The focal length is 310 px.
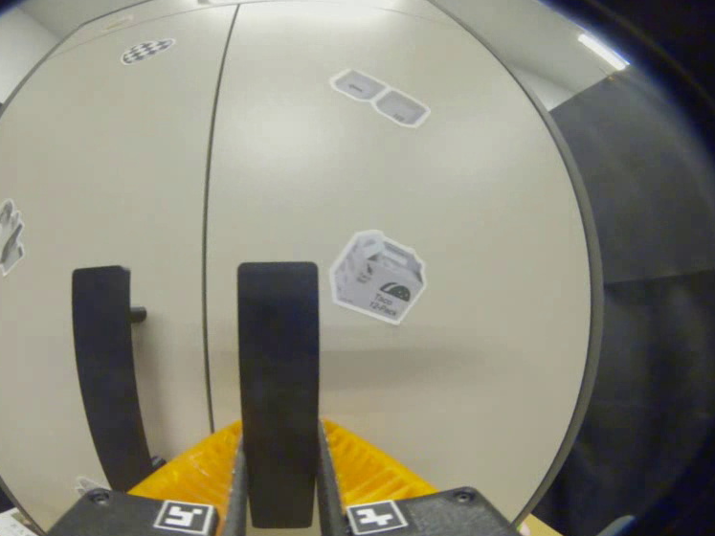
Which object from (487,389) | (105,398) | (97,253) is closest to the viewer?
(105,398)

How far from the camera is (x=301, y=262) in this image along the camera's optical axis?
0.328 feet

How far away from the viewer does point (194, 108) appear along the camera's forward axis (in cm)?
14.6

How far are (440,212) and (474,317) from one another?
0.066 m

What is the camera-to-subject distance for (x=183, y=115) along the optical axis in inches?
5.66

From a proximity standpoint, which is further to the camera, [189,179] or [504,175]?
[504,175]

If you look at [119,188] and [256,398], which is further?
[119,188]

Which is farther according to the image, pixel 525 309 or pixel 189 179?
pixel 525 309

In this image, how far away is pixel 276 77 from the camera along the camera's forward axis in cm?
16.0

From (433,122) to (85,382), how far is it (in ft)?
0.810

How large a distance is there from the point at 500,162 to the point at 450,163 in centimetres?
4.4

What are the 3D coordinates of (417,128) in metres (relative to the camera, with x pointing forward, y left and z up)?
(0.173, -0.043, 0.098)

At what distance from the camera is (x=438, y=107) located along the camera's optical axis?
0.592 feet

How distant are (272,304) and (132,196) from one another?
0.114m

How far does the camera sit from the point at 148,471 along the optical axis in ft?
0.274

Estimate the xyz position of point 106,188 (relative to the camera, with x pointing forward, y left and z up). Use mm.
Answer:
(126, 136, 59)

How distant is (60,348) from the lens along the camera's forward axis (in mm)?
105

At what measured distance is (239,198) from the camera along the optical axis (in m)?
0.143

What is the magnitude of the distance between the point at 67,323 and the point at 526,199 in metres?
0.296

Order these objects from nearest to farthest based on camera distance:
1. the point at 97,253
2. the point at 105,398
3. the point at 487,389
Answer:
1. the point at 105,398
2. the point at 97,253
3. the point at 487,389

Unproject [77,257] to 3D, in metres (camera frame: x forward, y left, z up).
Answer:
(0.116, 0.150, 0.013)

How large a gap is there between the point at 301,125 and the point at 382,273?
0.103 meters

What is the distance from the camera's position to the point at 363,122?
0.165m
